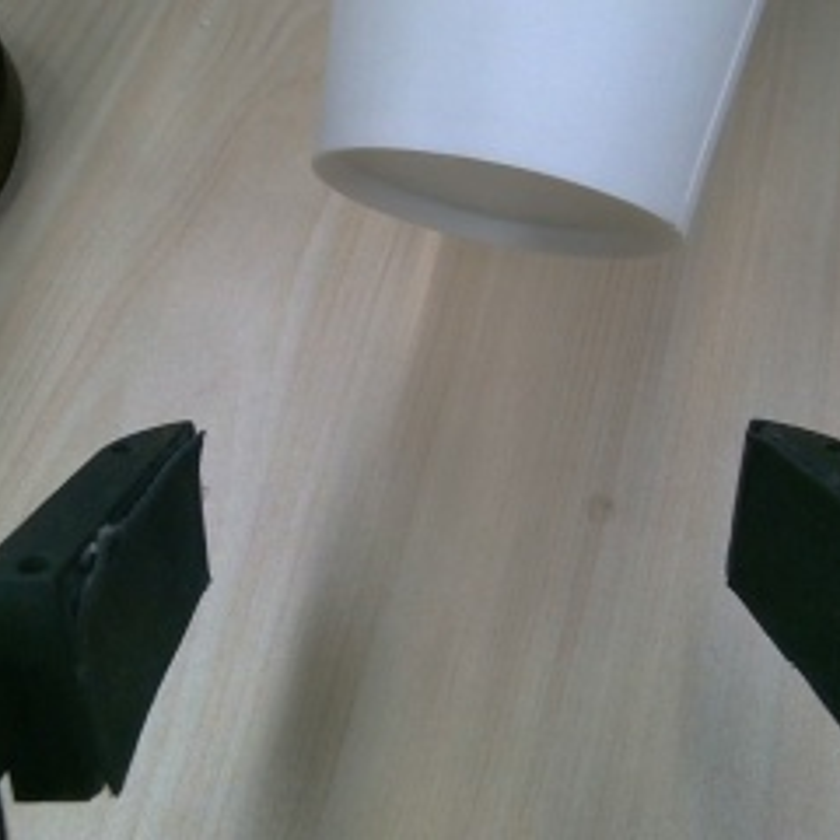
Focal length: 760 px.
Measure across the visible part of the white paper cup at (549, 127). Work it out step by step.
Physical span ~ 5.0 cm
Edge pixels: (323, 127), (719, 127)
Span in the image = 719 - 323 = 396 px
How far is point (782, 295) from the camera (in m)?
0.183
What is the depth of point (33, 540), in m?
0.070
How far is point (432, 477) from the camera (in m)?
0.163
